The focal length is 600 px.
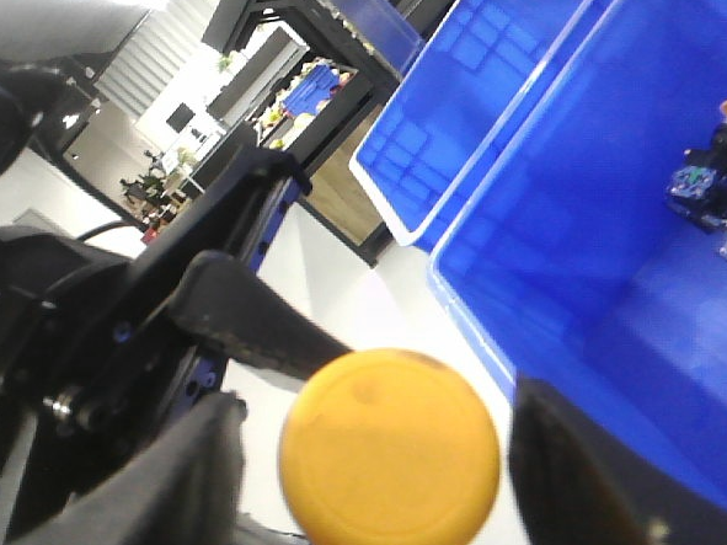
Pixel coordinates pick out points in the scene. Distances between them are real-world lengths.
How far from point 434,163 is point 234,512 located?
0.860 meters

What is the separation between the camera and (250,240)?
183mm

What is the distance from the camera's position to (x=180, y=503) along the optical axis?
0.085 metres

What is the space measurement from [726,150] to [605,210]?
0.312ft

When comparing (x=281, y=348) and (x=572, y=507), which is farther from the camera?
(x=281, y=348)

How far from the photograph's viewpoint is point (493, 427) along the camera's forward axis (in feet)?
0.354

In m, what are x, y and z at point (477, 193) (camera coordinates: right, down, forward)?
(0.089, -0.061, 0.471)

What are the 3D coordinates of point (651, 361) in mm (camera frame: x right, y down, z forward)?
(216, 66, 460)

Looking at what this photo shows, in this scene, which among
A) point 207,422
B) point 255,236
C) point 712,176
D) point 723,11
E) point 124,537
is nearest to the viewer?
point 124,537

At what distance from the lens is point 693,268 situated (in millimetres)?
467

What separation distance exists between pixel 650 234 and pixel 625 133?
90 mm

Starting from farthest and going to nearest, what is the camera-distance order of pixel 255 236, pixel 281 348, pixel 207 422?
1. pixel 255 236
2. pixel 281 348
3. pixel 207 422

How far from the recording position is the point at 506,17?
0.872m

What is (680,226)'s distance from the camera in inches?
19.47

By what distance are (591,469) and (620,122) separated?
441 mm

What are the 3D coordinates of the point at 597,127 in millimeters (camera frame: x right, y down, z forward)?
(178, -111, 464)

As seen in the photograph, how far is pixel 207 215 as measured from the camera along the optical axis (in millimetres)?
176

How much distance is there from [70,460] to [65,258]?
0.185 feet

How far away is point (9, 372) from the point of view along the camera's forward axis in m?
0.139

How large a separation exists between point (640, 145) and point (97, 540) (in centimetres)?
49.1

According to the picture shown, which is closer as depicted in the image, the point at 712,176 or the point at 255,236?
the point at 255,236

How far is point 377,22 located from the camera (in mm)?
886
